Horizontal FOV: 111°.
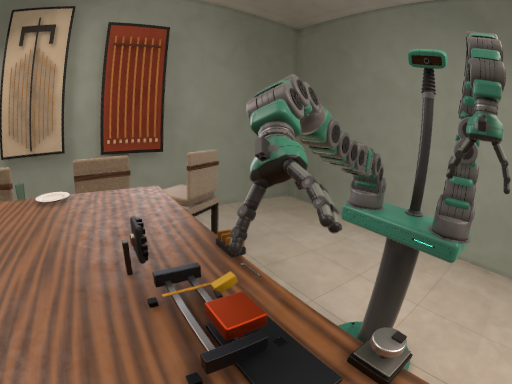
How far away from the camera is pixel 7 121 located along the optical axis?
76.97 inches

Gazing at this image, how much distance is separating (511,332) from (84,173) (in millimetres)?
3364

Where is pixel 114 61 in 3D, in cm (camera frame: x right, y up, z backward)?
(-165.9, 153.0, -253.7)

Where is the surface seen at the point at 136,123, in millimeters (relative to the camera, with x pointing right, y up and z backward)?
(-1439, 825, -2897)

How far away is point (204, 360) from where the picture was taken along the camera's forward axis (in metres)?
0.343

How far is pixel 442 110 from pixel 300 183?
2996 millimetres

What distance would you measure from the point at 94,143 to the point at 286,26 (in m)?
3.489

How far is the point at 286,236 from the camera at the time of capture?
9.614 ft

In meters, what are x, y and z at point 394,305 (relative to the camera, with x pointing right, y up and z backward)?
(0.644, -0.528, -1.038)

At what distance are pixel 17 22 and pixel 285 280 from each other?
397.7cm

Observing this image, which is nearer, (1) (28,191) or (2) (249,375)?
(2) (249,375)

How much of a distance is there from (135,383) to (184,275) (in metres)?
0.305

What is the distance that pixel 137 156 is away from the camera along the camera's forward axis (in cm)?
309.9

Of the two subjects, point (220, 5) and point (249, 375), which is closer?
point (249, 375)

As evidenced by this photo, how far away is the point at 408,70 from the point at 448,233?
2.709 meters

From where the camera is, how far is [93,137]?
2.719 metres

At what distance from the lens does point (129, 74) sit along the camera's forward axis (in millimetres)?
2687

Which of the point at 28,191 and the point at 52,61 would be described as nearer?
the point at 52,61

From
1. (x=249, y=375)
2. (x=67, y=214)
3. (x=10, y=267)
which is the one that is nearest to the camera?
(x=249, y=375)

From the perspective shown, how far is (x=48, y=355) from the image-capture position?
32.1 cm

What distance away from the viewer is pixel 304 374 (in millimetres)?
369

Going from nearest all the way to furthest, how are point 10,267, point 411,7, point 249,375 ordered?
point 249,375 < point 10,267 < point 411,7

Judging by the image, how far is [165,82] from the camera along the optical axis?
10.049ft
